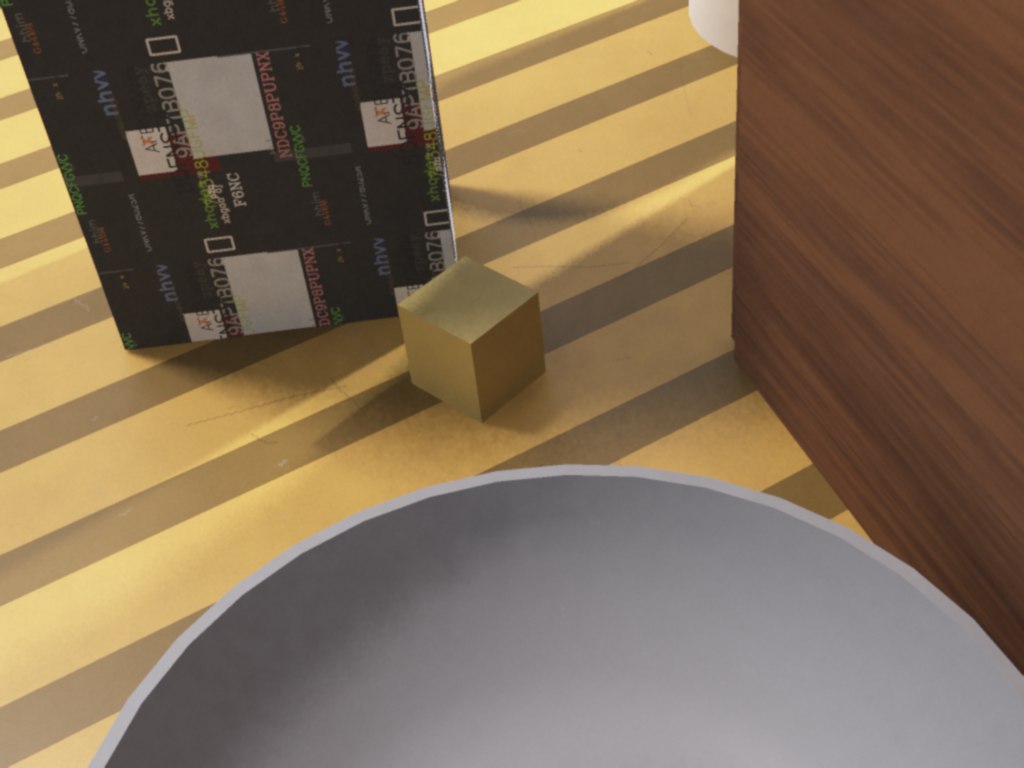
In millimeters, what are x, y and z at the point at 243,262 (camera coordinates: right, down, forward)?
(-72, -33, 375)

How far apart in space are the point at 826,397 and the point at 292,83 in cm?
14.9

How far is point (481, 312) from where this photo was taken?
34.9 centimetres

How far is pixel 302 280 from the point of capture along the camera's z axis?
1.251 feet

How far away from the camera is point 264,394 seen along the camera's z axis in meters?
0.374

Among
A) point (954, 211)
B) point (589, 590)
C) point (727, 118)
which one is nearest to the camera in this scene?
point (954, 211)

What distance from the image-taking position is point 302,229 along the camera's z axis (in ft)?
1.214

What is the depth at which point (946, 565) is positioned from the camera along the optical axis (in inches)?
11.27

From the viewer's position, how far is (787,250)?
31.5cm

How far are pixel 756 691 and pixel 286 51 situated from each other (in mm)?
184

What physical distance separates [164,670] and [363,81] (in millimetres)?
155

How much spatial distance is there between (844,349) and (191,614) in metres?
0.159

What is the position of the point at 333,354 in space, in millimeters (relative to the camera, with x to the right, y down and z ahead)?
(-49, -8, 384)

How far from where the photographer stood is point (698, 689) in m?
0.281

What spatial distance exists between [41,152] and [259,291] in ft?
0.467

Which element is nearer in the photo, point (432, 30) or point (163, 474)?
point (163, 474)

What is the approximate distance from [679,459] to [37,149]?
0.265 meters

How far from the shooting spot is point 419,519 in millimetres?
286

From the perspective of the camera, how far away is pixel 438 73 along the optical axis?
49.3 cm

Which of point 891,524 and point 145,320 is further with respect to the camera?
point 145,320

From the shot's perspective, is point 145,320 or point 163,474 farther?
point 145,320

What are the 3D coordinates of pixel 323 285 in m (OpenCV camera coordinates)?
(-0.052, -0.027, 0.383)

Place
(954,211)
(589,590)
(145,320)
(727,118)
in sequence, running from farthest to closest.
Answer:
(727,118), (145,320), (589,590), (954,211)
